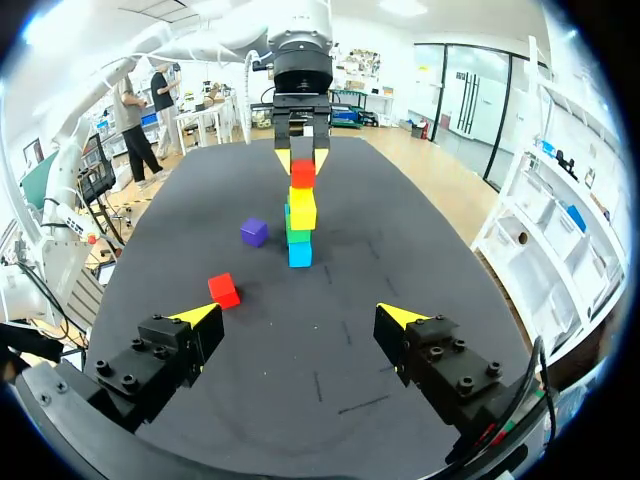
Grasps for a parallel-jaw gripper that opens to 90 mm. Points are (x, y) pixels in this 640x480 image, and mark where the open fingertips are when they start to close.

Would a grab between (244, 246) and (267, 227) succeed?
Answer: Yes

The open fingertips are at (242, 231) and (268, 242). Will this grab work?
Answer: Yes

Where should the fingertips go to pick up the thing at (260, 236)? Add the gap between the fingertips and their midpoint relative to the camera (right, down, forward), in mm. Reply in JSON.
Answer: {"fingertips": [[236, 233], [267, 248]], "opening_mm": 64, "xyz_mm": [-87, 12, 325]}

